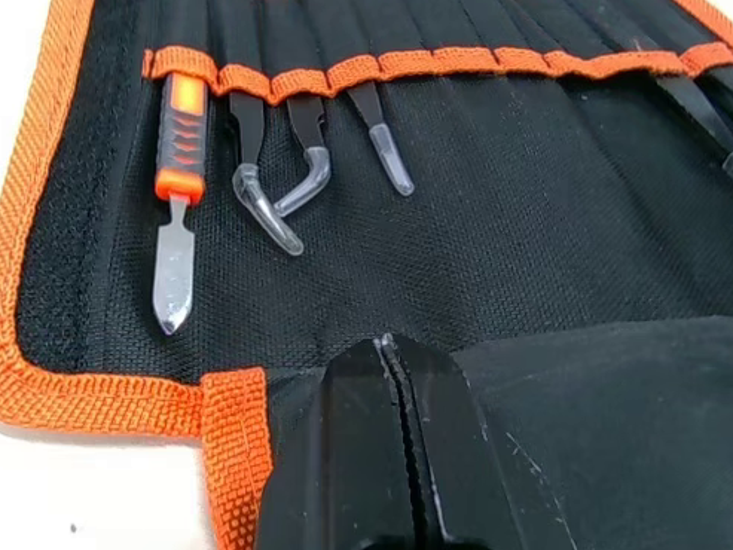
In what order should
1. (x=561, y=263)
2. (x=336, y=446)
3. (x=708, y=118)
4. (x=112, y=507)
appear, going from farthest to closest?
(x=708, y=118), (x=561, y=263), (x=112, y=507), (x=336, y=446)

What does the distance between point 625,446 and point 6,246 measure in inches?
4.72

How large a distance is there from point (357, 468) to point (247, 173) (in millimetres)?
83

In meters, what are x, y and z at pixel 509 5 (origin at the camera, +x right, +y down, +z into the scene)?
(0.045, -0.086, 0.191)

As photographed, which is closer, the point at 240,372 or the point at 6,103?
the point at 240,372

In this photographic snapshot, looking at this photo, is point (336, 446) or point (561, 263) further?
point (561, 263)

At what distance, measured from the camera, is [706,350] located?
0.386ft

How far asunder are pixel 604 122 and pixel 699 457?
0.315 feet

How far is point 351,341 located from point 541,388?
0.117ft

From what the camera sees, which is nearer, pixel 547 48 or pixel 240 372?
pixel 240 372

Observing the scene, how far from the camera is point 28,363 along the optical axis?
97 millimetres

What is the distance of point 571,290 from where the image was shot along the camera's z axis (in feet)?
0.41

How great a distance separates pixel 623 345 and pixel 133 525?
0.09 meters

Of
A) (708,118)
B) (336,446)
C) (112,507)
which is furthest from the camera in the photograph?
(708,118)

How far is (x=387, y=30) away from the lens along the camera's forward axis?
0.17 metres

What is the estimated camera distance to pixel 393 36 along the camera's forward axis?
16.6 centimetres

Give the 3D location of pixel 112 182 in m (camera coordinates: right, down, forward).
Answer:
(-0.055, -0.020, 0.123)

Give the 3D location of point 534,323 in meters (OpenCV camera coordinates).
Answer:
(0.033, 0.010, 0.117)

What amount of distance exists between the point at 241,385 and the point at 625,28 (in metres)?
0.17

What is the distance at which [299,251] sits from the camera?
0.397ft

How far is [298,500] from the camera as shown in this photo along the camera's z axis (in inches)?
2.35

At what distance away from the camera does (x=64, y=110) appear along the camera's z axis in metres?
0.13

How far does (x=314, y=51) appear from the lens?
0.531ft
